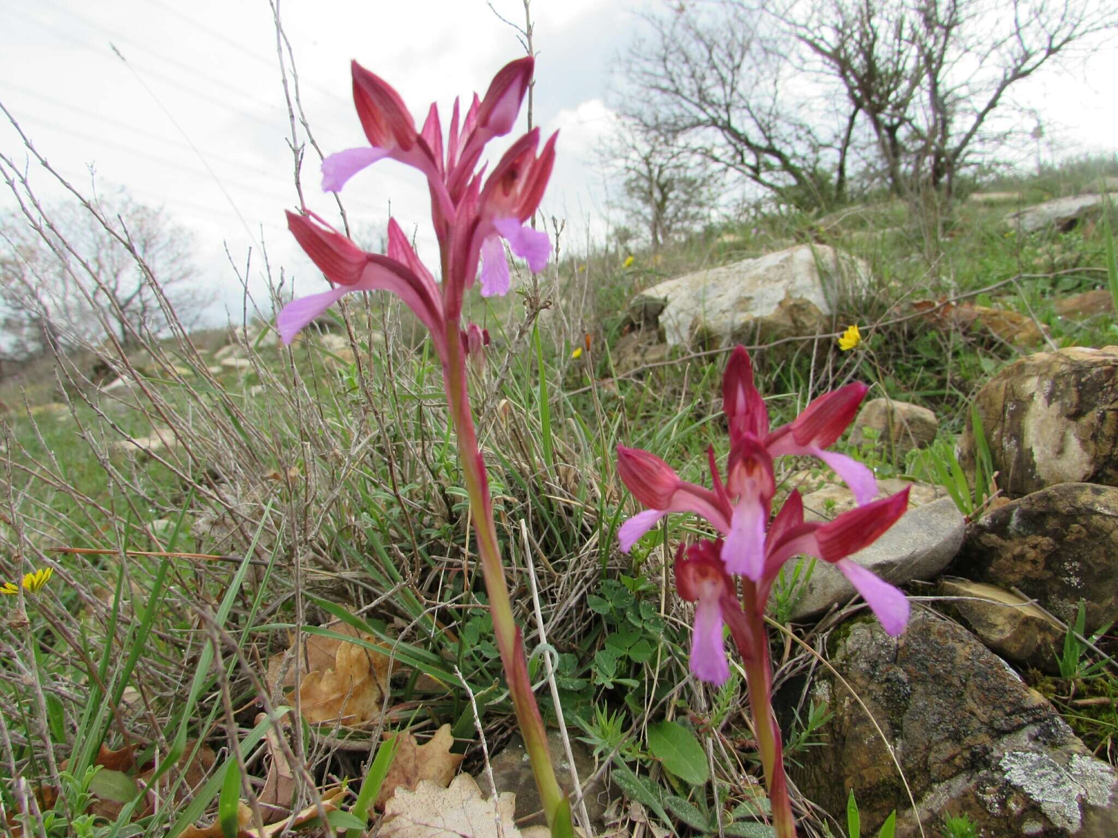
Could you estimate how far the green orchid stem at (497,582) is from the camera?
0.208m
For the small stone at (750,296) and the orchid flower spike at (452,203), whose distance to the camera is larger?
the small stone
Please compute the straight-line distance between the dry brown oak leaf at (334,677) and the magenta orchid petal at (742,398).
0.261m
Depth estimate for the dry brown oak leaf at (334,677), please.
0.378m
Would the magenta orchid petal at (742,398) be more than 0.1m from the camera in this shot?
yep
